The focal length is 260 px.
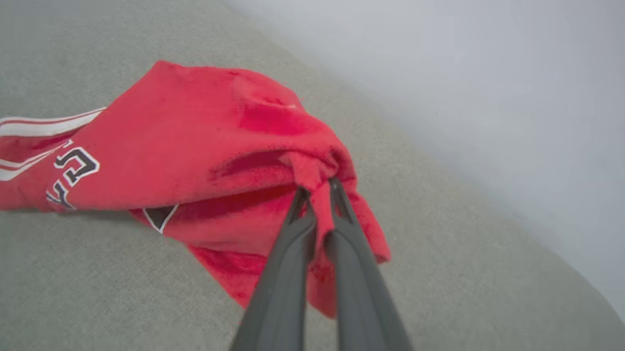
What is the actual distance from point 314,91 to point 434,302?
310mm

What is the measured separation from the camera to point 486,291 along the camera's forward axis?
0.29 metres

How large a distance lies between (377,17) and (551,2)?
0.805 ft

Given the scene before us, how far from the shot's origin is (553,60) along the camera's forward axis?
332 millimetres

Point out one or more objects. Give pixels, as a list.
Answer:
- garment (212, 141)

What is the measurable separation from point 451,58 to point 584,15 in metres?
0.16

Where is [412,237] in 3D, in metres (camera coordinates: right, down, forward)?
(0.115, 0.072, 0.296)

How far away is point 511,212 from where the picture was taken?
1.655ft

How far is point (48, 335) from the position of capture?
0.20 m

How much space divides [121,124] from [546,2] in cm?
48.7

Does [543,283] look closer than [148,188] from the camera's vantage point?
No

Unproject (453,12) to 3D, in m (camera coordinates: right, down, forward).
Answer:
(0.212, -0.245, 0.373)

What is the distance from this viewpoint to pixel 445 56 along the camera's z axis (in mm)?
417

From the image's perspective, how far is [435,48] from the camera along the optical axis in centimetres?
42.0

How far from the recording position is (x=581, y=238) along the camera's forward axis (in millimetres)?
449

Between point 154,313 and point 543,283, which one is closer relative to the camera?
point 154,313

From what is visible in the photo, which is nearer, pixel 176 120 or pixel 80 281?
pixel 176 120

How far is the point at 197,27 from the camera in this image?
400mm
